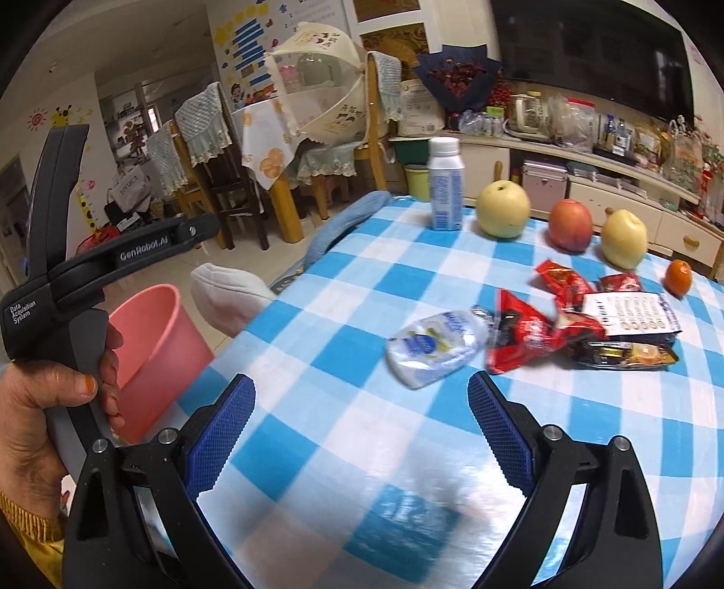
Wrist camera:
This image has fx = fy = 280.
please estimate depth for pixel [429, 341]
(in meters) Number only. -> 0.22
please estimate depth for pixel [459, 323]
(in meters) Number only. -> 0.22
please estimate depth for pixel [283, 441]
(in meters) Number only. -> 0.19
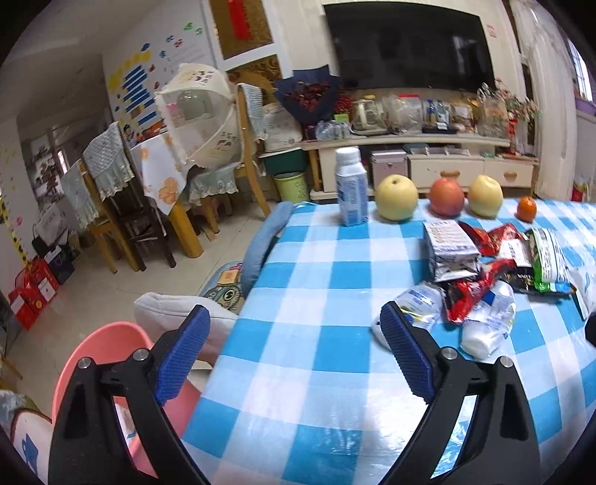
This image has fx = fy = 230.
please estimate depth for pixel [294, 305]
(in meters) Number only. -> 0.27
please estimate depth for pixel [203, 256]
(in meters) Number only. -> 1.34
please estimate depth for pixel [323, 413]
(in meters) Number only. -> 0.16
